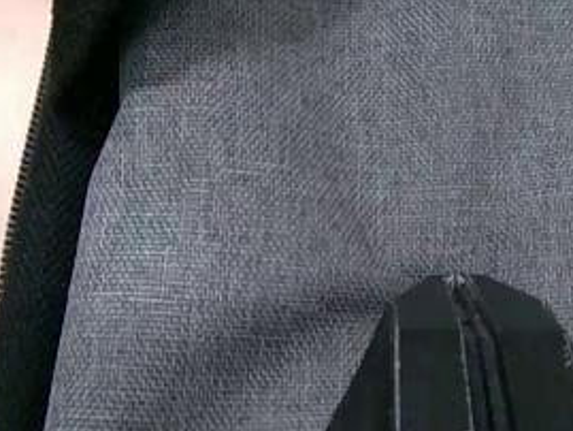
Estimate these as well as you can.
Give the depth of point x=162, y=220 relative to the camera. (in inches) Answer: 3.9 inches.
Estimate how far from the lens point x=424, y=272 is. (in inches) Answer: 4.0 inches.
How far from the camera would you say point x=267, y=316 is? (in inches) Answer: 3.8 inches.
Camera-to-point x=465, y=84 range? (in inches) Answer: 4.2 inches.
